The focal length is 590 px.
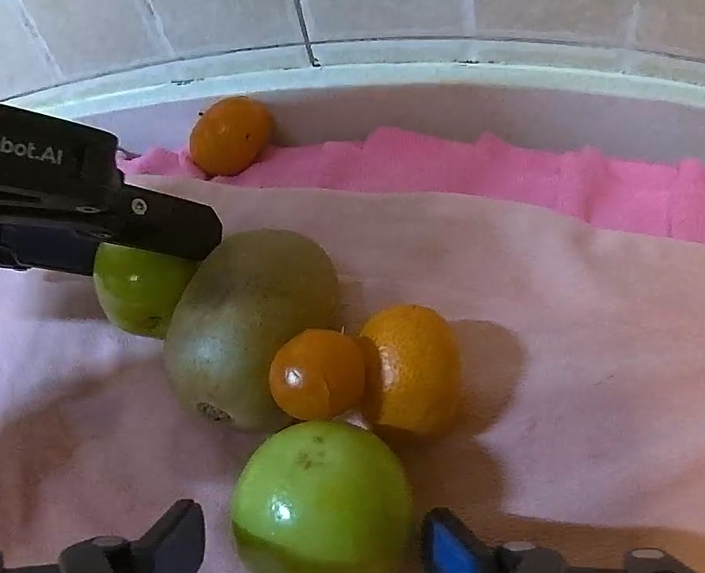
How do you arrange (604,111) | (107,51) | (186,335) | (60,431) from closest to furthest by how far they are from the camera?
1. (186,335)
2. (60,431)
3. (604,111)
4. (107,51)

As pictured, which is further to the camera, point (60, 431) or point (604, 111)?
point (604, 111)

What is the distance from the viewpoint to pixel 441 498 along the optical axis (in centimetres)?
16.2

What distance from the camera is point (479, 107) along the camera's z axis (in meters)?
0.266

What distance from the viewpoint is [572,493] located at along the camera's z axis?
15.4 centimetres

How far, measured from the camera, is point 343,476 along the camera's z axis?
0.426 feet

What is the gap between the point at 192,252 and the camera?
178mm

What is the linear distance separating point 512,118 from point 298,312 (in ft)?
0.520

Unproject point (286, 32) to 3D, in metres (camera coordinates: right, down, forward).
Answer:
(-0.030, -0.125, 0.270)

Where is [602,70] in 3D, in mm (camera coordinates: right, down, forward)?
(118, -106, 251)

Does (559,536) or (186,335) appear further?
(186,335)

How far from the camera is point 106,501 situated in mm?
175

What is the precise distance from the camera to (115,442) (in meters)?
0.188

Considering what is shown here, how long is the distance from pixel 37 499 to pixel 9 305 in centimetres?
9.5

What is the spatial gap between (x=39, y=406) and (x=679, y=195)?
0.896 feet

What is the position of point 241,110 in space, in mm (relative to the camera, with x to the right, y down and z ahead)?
(-51, -84, 267)

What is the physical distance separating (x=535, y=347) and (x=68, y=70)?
11.29 inches

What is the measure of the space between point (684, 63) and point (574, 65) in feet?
0.182

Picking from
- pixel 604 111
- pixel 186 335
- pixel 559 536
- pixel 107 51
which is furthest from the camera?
pixel 107 51

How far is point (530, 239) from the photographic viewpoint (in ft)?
0.679

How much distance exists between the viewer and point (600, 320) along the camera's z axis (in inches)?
7.31
